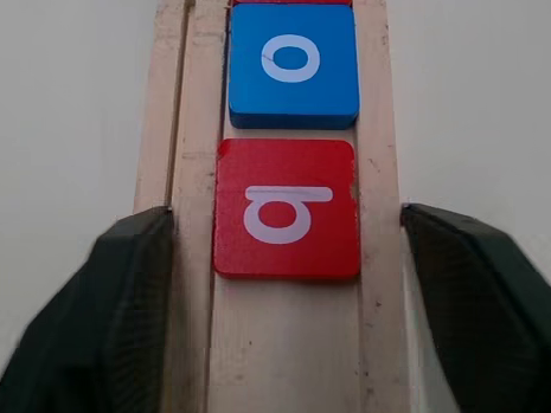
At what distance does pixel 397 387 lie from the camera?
95 millimetres

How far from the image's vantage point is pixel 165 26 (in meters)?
0.115

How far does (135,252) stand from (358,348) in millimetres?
48

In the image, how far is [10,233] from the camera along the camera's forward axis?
0.109 m

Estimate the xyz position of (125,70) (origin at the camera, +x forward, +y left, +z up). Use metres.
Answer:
(0.122, 0.041, 0.037)

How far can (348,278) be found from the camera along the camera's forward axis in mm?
96

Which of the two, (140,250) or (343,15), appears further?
(343,15)

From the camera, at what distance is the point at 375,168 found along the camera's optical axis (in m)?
0.108

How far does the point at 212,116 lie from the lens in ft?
0.356

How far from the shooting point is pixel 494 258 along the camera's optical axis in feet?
0.247

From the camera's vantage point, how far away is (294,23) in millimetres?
108

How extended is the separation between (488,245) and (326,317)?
3.4cm

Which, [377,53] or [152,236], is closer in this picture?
[152,236]

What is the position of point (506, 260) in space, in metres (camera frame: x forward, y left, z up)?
(0.075, -0.035, -0.008)

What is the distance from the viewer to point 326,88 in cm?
10.4

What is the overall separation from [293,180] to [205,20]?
0.050 m

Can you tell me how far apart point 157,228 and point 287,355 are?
3.5 centimetres

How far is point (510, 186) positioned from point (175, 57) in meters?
0.088

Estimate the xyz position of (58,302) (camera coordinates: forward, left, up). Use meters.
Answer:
(0.066, 0.031, -0.014)

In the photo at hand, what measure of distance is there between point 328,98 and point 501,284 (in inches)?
2.05

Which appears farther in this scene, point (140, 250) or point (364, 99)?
point (364, 99)
